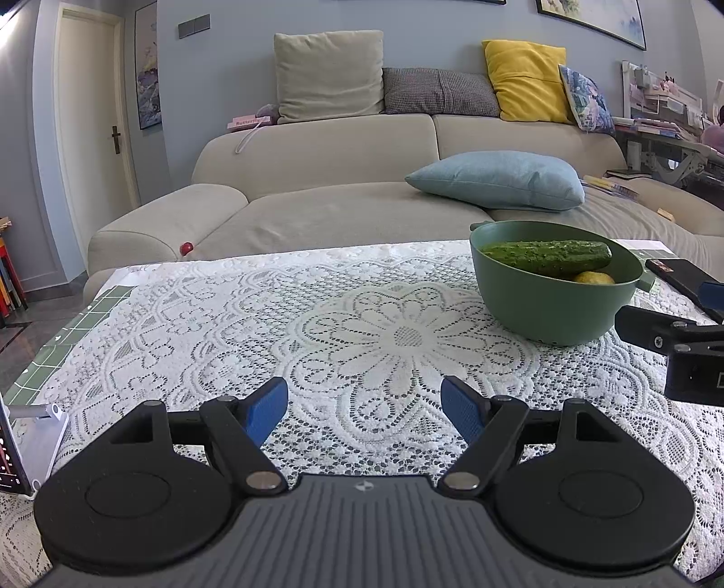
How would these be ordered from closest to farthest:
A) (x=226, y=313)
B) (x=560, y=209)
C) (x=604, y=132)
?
(x=226, y=313)
(x=560, y=209)
(x=604, y=132)

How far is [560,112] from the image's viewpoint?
1157 millimetres

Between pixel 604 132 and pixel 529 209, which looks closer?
pixel 529 209

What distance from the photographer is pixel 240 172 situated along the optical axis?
47.14 inches

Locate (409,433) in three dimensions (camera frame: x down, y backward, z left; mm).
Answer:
(94, -229, -33)

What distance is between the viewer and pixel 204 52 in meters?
1.12

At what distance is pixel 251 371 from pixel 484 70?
157.5 centimetres

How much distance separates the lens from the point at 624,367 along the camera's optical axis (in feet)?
0.82

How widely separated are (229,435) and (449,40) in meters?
1.65

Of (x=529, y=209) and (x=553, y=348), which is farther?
(x=529, y=209)

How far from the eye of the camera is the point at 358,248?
1.867 feet

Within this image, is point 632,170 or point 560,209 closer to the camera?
point 560,209

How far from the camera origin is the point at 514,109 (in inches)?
45.26

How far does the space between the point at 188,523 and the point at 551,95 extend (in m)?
1.69

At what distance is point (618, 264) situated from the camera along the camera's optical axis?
309 mm

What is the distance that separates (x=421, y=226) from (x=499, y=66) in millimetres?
1095

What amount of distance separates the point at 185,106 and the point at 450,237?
1.43 m

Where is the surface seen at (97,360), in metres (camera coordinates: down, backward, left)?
(0.072, -0.317, 0.329)

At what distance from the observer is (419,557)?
41 millimetres

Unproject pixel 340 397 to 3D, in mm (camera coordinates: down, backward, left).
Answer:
(77, -267, 19)

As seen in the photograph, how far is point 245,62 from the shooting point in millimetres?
1162

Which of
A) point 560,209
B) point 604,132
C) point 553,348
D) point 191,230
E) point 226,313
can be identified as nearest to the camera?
point 553,348

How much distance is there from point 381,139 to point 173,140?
100.9cm
